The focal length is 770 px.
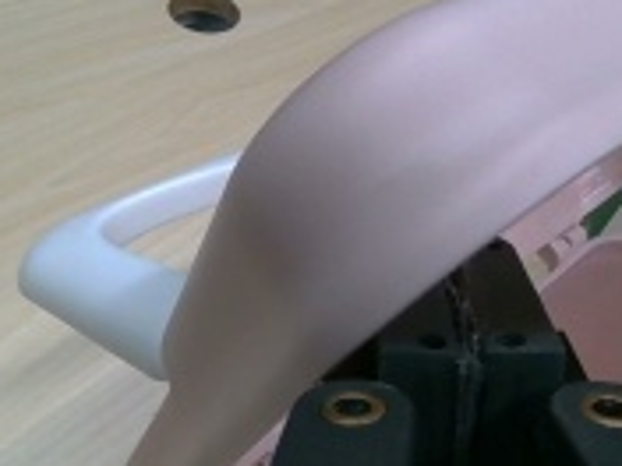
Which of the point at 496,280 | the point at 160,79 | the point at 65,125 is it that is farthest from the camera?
the point at 160,79

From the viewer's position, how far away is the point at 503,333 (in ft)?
0.275

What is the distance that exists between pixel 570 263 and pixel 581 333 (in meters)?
0.060

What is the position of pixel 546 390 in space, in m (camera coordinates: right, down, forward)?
(0.025, 0.017, 0.081)

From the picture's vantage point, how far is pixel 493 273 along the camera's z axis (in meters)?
0.099

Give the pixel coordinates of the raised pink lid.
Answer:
(542, 93)

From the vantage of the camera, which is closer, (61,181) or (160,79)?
(61,181)

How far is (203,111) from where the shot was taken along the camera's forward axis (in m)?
0.484

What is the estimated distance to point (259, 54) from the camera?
1.737 feet

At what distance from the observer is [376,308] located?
0.074 meters

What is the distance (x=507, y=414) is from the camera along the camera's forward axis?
0.081 meters

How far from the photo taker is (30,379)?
0.352m

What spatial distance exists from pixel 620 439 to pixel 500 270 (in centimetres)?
3.8

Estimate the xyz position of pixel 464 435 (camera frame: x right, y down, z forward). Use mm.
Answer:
(17, 22, 81)

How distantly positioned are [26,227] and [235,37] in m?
0.209

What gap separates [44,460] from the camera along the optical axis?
1.079ft

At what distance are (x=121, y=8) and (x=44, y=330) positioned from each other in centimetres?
25.9

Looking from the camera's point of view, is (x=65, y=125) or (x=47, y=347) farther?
(x=65, y=125)
